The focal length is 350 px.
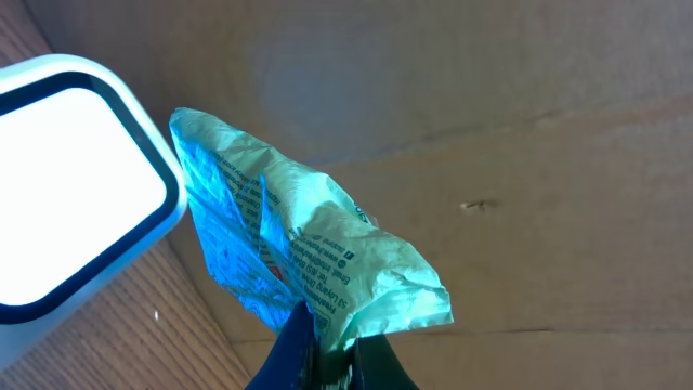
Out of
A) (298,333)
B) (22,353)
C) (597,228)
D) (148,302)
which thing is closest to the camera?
(298,333)

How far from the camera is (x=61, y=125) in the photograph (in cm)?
13.5

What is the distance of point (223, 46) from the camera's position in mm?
198

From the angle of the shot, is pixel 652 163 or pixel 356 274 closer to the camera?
pixel 356 274

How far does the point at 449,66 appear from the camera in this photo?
169 mm

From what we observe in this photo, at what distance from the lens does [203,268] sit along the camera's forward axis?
282 millimetres

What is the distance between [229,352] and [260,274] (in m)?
0.228

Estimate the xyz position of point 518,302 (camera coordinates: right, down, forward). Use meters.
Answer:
(0.109, 0.068, 0.218)

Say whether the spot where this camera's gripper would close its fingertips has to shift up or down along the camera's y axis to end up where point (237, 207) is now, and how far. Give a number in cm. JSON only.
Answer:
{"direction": "up", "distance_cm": 3.0}

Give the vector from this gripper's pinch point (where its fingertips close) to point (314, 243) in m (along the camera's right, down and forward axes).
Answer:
(-0.007, -0.022, -0.004)

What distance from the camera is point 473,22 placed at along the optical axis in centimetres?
15.9

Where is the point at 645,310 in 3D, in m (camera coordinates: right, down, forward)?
(0.172, 0.066, 0.197)

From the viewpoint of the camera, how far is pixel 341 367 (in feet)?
0.256

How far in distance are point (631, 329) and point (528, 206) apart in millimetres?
103

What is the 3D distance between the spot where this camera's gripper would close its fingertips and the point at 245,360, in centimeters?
25.7

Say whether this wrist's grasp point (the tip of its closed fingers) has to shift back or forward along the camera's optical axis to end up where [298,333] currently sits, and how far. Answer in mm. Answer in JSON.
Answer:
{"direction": "back", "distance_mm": 21}

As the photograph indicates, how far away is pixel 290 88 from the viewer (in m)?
0.198

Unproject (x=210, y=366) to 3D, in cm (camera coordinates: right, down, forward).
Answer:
(-10.5, 13.7, 27.6)

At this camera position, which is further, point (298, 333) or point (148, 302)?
point (148, 302)

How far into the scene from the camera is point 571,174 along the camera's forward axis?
0.176 metres

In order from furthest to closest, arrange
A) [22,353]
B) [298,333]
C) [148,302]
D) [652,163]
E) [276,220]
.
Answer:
1. [148,302]
2. [652,163]
3. [22,353]
4. [276,220]
5. [298,333]

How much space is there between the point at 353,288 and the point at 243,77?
16.3 centimetres

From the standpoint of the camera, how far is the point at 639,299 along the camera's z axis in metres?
0.196

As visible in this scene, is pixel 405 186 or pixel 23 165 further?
pixel 405 186

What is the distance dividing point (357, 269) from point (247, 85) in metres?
0.158

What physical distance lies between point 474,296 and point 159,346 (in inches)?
8.49

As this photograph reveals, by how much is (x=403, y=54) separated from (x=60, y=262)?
0.568ft
